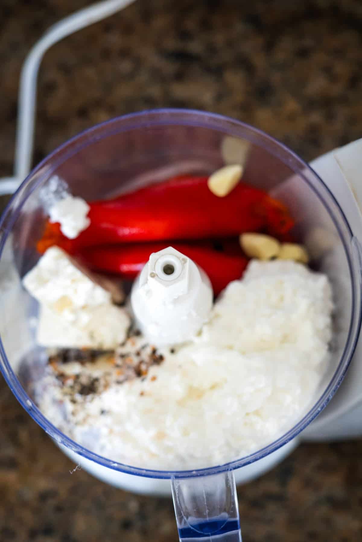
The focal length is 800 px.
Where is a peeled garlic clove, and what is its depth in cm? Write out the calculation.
Pixel: (259, 246)
Opposite edges: (239, 241), (279, 251)
Apparent span = √((279 - 239)² + (251 - 241)²) = 41 px
Real span ≈ 2.1 cm
Depth = focal length × real span / apparent span = 800 × 2.1 / 41 = 41.0 cm
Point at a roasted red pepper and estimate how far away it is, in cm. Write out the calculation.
Pixel: (177, 214)
Opposite edges: (46, 230), (283, 206)
Apparent span = √((283 - 46)² + (230 - 206)²) = 238 px
Real span ≈ 12.2 cm
Depth = focal length × real span / apparent span = 800 × 12.2 / 238 = 41.0 cm
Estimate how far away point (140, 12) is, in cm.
50.5
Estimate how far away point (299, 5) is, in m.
0.50
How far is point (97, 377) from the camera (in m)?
0.39
